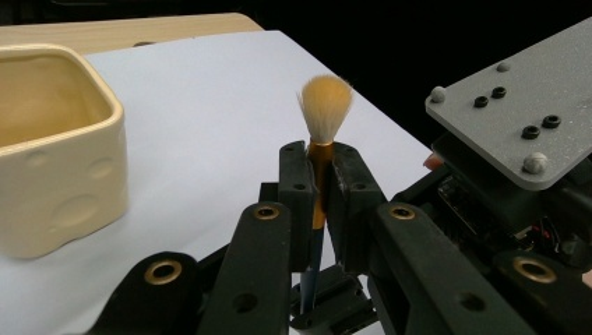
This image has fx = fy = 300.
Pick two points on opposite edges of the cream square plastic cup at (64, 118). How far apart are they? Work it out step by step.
True size ≈ 12.9 cm
Edges: (64, 48), (64, 243)
Size in the image = 243 − 48 = 195 px
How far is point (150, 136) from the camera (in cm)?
30.7
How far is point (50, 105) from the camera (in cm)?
21.3
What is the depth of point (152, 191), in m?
0.270
